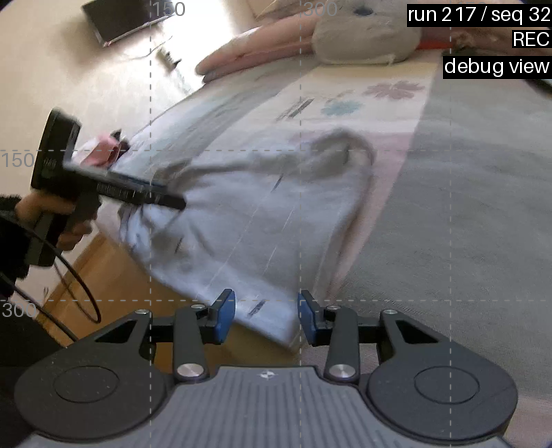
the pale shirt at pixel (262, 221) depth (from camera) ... 23.8 centimeters.
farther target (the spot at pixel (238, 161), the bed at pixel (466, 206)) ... The spot at pixel (238, 161).
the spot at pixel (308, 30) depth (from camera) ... 71.2 centimeters.
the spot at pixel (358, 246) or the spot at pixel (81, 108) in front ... The spot at pixel (358, 246).
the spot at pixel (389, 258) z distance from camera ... 16.2 centimeters.
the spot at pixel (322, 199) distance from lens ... 22.4 centimeters.
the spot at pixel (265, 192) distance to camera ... 26.1 centimeters.
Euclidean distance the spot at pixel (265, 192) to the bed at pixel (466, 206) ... 19.1 centimeters.
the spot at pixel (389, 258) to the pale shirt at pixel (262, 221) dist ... 12.1 centimeters.
